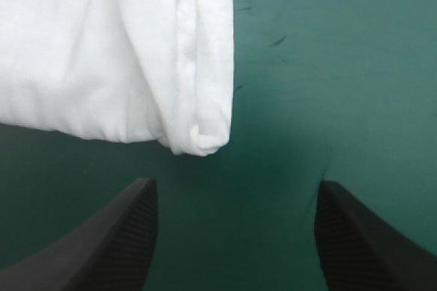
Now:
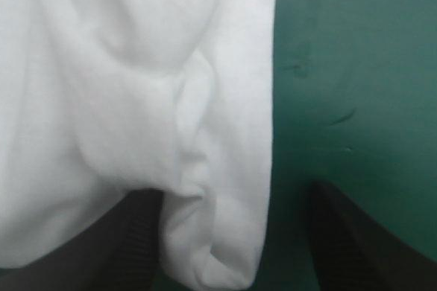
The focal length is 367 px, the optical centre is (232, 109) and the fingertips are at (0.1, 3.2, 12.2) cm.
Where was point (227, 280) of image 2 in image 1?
[214, 142]
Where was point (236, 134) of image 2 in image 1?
[211, 45]
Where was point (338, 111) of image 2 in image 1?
[275, 36]
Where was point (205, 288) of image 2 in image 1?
[202, 150]
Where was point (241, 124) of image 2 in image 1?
[214, 39]
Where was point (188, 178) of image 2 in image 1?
[183, 68]
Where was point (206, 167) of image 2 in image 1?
[194, 66]
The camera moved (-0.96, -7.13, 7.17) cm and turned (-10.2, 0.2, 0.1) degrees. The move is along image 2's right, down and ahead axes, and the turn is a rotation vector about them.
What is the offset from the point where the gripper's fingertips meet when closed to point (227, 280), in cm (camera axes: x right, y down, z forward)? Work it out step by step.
In image 1: (214, 142)
Lens distortion: small
Corrected for the turn = (214, 142) rotated by (10.2, -0.2, -0.1) degrees = (213, 77)
Disparity in y = 77 − 280 = -203 px
Pixels from centre = 77 − 109 = -32 px
Depth = (focal length × move down − pixels from centre × move ahead) / disparity = (367 × (-7.13) − (-32) × 7.17) / (-203) = (-2616.71 − (-229.44)) / (-203) = -2387.27 / (-203) = 11.8 cm
Right of the camera = (x − centre x) × depth / focal length = (227 − 232) × 11.8 / 367 = -0.2 cm
Down from the camera = (y − centre y) × depth / focal length = (280 − 109) × 11.8 / 367 = 5.5 cm
From the fingertips = (right, down, depth) − fingertips = (-0.2, 5.5, 11.8) − (0.1, 3.2, 12.2) = (-0.3, 2.3, -0.4) cm
Between the fingers? no
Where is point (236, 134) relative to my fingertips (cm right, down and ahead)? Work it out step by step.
In image 1: (211, 45)
Lens distortion: small
Corrected for the turn = (211, 45) rotated by (10.2, -0.2, -0.1) degrees = (208, -25)
Disparity in y = -25 − 134 = -159 px
Pixels from centre = -25 − 109 = -134 px
Depth = (focal length × move down − pixels from centre × move ahead) / disparity = (367 × (-7.13) − (-134) × 7.17) / (-159) = (-2616.71 − (-960.78)) / (-159) = -1655.93 / (-159) = 10.4 cm
Right of the camera = (x − centre x) × depth / focal length = (236 − 232) × 10.4 / 367 = 0.1 cm
Down from the camera = (y − centre y) × depth / focal length = (134 − 109) × 10.4 / 367 = 0.7 cm
From the fingertips = (right, down, depth) − fingertips = (0.1, 0.7, 10.4) − (0.1, 3.2, 12.2) = (0.0, -2.5, -1.8) cm
Between the fingers? no
